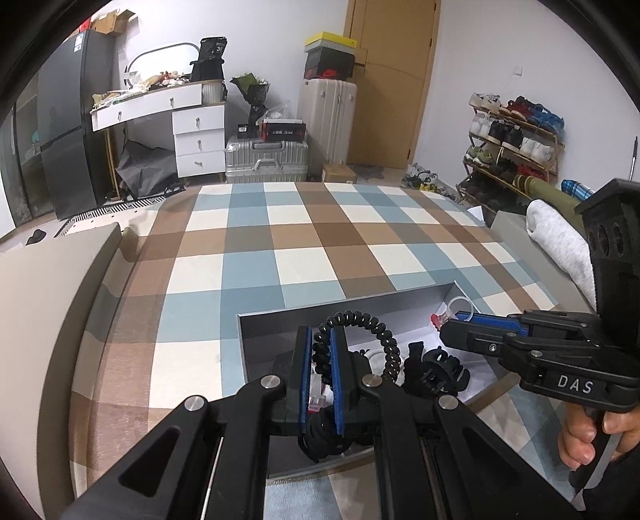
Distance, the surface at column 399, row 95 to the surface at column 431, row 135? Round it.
Approximately 48 cm
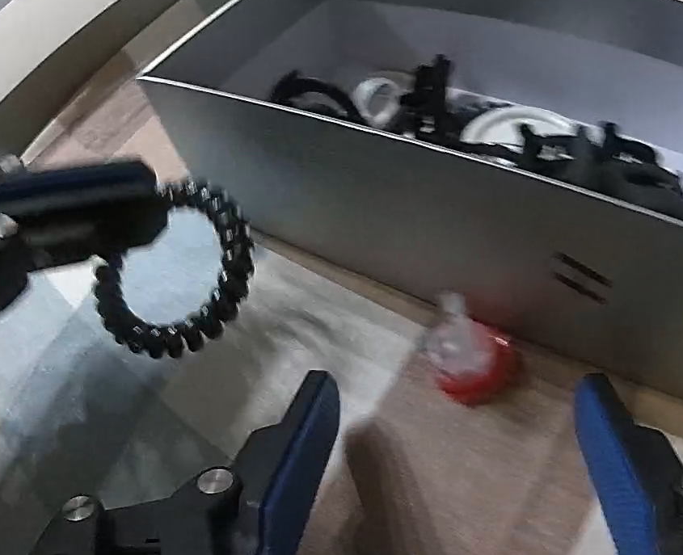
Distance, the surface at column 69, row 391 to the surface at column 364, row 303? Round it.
Approximately 12 cm
